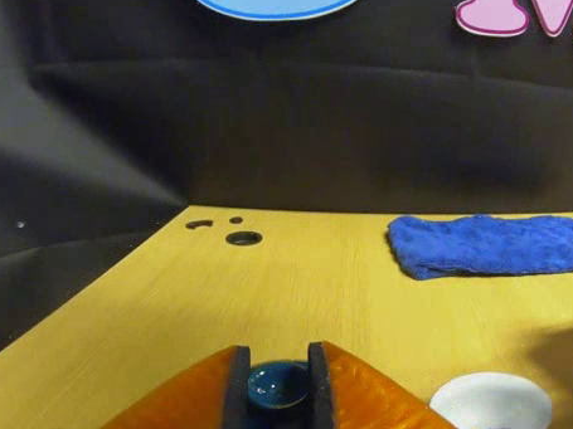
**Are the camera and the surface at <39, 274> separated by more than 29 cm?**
Yes

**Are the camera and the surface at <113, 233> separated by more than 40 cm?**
Yes

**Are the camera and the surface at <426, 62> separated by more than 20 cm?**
Yes

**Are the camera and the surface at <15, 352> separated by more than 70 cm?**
No

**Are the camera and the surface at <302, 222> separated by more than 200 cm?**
No

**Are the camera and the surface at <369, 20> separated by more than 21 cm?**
Yes

